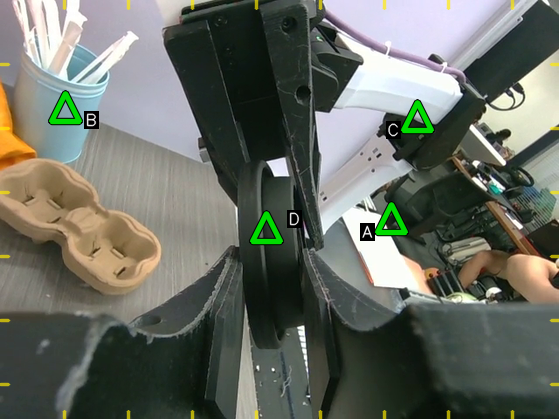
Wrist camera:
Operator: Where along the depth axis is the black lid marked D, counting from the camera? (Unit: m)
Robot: 0.132
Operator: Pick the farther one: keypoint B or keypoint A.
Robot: keypoint A
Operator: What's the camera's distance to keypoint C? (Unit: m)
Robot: 0.407
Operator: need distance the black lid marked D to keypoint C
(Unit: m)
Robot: 0.344
